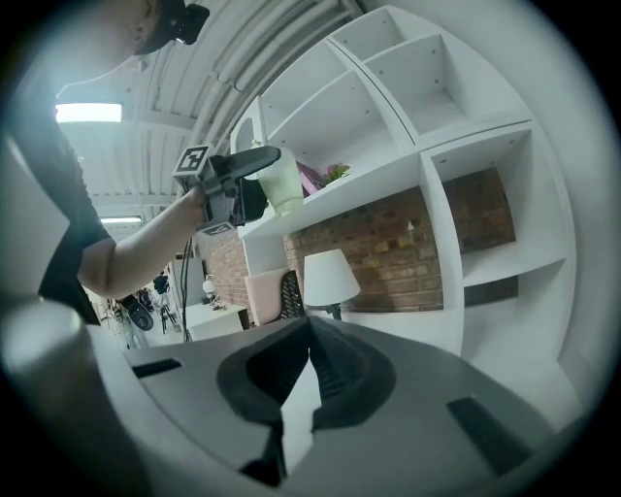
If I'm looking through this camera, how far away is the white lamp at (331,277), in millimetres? 458 millimetres.
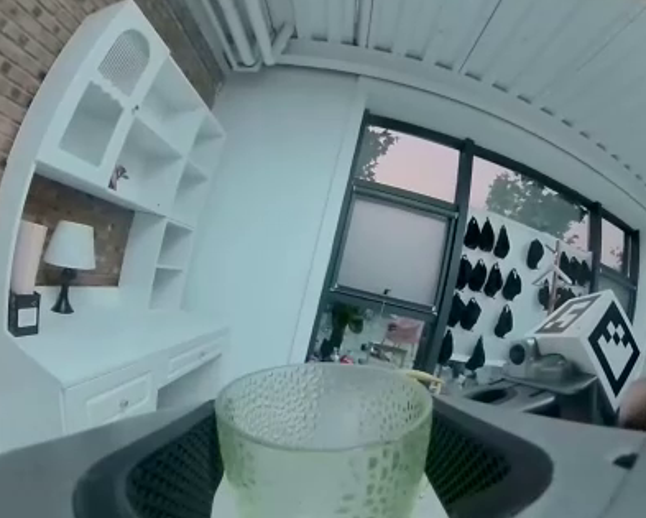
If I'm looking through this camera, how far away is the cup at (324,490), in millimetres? 49 millimetres.
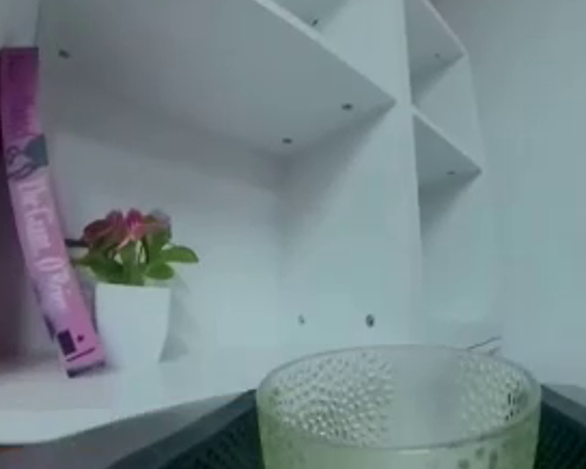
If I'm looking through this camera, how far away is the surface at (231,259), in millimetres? 468 millimetres.
